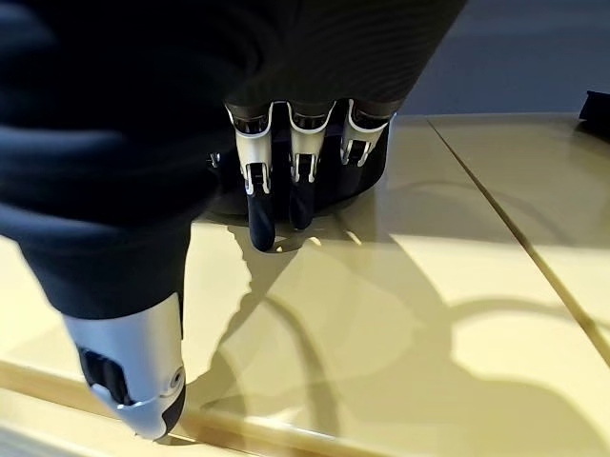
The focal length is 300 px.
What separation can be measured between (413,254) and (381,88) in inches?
3.59

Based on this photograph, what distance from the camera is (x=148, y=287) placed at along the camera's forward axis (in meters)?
0.06

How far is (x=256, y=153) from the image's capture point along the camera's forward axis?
0.14 meters

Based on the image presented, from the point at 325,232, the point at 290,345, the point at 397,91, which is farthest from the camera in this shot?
the point at 325,232

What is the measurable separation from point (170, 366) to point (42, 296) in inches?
4.27

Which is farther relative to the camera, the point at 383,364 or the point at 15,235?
the point at 383,364

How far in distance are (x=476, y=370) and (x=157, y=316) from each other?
10.3 centimetres

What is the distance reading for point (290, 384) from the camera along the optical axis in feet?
0.33

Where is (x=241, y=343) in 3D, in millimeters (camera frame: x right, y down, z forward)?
(-18, 37, 112)

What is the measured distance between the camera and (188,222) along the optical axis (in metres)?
0.06

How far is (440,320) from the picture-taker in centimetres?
12.1

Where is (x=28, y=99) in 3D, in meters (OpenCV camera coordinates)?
(-0.035, -0.019, 0.040)

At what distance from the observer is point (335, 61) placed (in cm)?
6.8

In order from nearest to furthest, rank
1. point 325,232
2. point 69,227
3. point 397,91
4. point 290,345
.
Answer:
point 69,227
point 397,91
point 290,345
point 325,232

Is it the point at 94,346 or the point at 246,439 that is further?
the point at 246,439

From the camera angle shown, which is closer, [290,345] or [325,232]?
[290,345]

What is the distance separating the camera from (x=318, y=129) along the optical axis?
0.433 feet

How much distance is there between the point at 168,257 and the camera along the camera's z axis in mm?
62

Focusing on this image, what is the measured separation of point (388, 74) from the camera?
2.97 inches

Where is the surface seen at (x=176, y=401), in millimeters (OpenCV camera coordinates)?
(-30, 42, 81)

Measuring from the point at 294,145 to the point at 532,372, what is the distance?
125 mm

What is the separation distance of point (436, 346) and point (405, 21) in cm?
10.2
